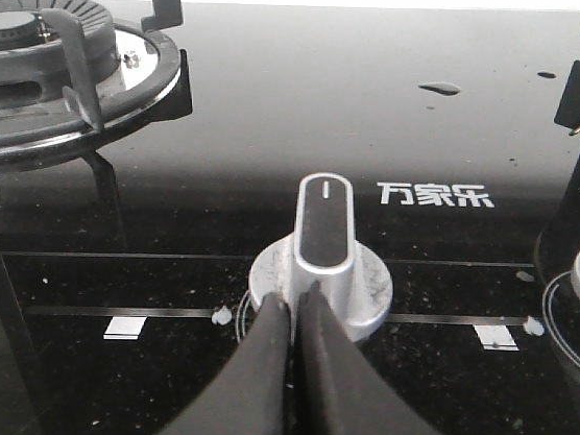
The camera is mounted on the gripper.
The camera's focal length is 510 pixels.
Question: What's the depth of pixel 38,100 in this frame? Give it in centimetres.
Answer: 26.0

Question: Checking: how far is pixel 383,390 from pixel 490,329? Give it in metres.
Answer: 0.097

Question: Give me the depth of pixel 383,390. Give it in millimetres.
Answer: 78

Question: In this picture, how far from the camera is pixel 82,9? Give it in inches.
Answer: 12.1

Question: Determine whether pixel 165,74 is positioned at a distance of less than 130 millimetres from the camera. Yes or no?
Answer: no

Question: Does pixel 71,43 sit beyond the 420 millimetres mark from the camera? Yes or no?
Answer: no

